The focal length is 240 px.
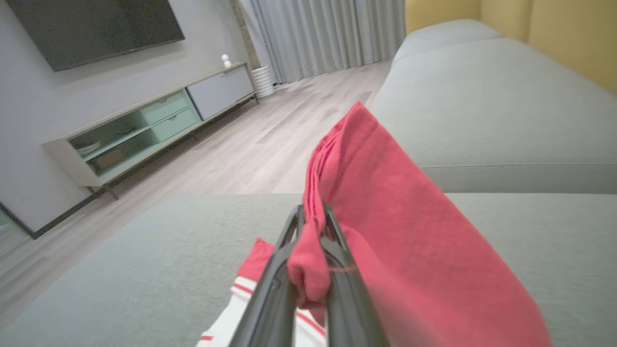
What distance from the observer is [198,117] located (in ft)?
7.205

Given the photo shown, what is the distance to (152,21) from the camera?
200.8 centimetres

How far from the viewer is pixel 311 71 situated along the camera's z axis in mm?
3557

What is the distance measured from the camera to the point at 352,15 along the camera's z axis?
2953 mm

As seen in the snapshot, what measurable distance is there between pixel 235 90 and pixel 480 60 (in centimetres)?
238.5

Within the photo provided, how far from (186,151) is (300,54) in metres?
2.330

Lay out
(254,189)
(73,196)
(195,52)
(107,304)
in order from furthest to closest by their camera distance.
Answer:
1. (195,52)
2. (73,196)
3. (254,189)
4. (107,304)

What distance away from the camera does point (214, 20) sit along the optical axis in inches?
106.85

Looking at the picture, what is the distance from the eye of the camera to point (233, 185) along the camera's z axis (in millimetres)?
1328

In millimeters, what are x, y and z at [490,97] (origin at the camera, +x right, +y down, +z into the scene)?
(397, -207, 509)

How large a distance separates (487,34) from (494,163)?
4.039 ft

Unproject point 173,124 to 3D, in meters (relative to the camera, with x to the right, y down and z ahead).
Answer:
(-1.142, -0.571, 1.977)

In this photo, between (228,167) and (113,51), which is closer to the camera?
(228,167)

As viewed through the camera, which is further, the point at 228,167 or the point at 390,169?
the point at 228,167

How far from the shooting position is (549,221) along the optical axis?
0.761ft

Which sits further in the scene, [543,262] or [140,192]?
[140,192]

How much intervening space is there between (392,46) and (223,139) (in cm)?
243.9

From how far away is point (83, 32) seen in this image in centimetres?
156.6

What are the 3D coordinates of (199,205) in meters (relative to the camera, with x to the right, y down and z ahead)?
(-0.222, 0.026, 0.480)

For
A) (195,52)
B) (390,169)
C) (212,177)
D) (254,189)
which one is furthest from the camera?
(195,52)

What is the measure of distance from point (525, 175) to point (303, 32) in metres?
3.673

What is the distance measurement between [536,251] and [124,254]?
0.546m

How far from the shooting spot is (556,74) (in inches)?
21.61
